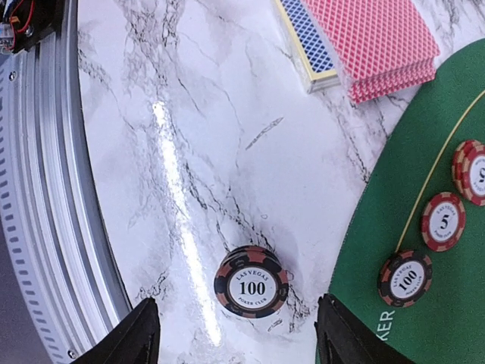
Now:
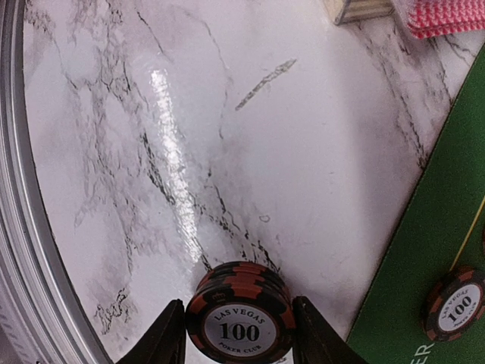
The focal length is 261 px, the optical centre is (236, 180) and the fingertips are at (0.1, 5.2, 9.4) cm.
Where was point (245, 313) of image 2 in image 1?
[256, 273]
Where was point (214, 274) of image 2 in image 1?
[232, 253]
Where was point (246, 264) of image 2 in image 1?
[253, 246]
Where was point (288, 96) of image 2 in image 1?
[278, 141]
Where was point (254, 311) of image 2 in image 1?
[261, 271]
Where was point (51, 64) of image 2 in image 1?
[109, 108]
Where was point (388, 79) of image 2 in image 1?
[341, 126]
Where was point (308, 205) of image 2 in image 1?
[291, 207]
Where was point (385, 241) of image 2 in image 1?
[344, 230]
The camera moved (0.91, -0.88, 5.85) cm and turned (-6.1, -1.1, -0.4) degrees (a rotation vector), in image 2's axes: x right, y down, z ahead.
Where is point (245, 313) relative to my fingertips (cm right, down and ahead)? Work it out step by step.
In image 1: (256, 273)
Lens distortion: significant, but it mostly cancels in the depth
With the camera's turn undone = (256, 273) rotated by (6.1, 1.1, 0.4) degrees = (260, 243)
Disparity in y = 243 - 313 = -70 px
Pixels from centre = 243 - 180 = 63 px
Depth = (focal length * move down - pixels from centre * move ahead) / disparity = (261 * (-0.88) - 63 * 5.85) / (-70) = (-229.68 - 368.55) / (-70) = -598.23 / (-70) = 8.5 cm
Right of the camera ~ 0.3 cm
Down from the camera ~ 4.8 cm
From the fingertips = (right, down, depth) - fingertips = (0.3, 4.8, 8.5) - (0.1, 5.2, 9.4) = (0.2, -0.4, -0.9) cm
Between the fingers? yes
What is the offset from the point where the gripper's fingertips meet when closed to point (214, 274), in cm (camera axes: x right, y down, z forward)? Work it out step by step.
In image 1: (232, 253)
Lens distortion: small
With the camera's turn undone = (232, 253) rotated by (6.1, 1.1, 0.4) degrees = (237, 224)
Disparity in y = 224 - 274 = -50 px
Pixels from centre = 224 - 180 = 44 px
Depth = (focal length * move down - pixels from centre * move ahead) / disparity = (261 * (-0.88) - 44 * 5.85) / (-50) = (-229.68 - 257.4) / (-50) = -487.08 / (-50) = 9.7 cm
Right of the camera ~ -0.9 cm
Down from the camera ~ 3.7 cm
From the fingertips = (right, down, depth) - fingertips = (-0.9, 3.7, 9.7) - (0.1, 5.2, 9.4) = (-1.0, -1.5, 0.3) cm
Between the fingers? maybe
